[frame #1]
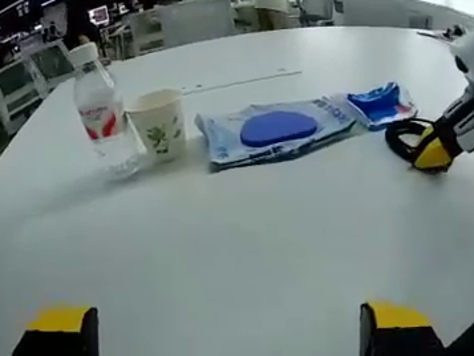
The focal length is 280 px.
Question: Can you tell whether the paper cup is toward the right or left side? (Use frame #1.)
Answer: left

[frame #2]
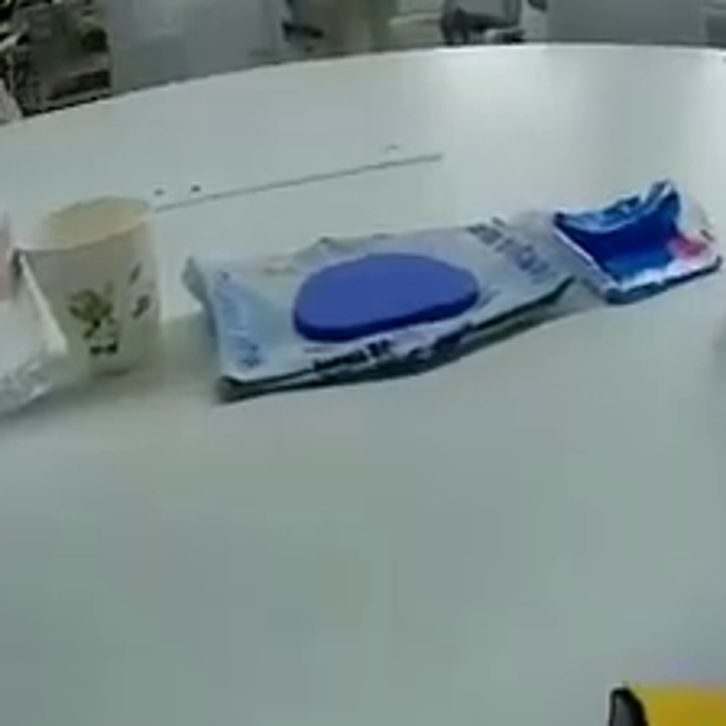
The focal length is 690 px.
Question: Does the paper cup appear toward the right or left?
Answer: left

